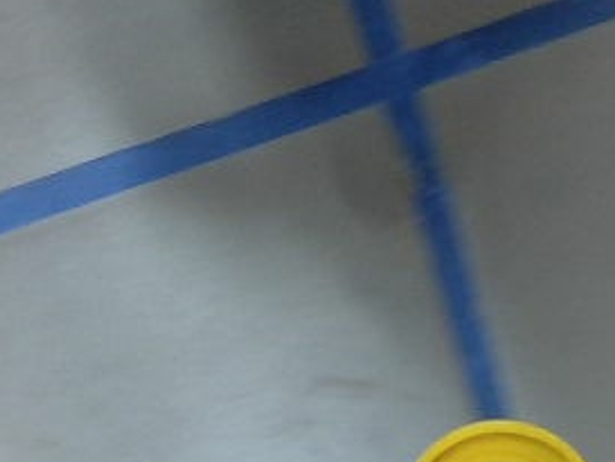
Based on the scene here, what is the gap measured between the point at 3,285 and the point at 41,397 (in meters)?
0.036

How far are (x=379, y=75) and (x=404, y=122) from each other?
1.6 cm

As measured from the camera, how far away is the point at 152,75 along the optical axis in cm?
30.2

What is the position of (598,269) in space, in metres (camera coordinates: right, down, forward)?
(0.093, 0.012, 0.328)

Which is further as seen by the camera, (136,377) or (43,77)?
(136,377)

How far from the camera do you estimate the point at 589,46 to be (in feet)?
1.021

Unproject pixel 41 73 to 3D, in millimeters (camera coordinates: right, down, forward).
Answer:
(-72, -43, 300)

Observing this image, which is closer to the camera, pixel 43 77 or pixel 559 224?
pixel 43 77

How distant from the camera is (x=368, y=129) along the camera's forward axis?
1.018ft

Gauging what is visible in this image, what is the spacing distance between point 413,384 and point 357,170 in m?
0.072

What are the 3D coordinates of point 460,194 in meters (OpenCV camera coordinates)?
(0.047, -0.011, 0.318)

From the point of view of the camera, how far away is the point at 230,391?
32.4cm

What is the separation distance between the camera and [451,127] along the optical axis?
1.025 feet

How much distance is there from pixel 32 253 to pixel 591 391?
0.180 m

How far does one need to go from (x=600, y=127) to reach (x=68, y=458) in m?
0.191

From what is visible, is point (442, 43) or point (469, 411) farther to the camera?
point (469, 411)

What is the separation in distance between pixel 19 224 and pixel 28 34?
5.2 cm

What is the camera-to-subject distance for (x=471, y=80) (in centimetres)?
31.0

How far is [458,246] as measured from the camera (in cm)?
32.1

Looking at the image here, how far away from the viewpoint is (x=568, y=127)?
0.316 m

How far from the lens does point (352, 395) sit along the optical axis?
32.9 centimetres
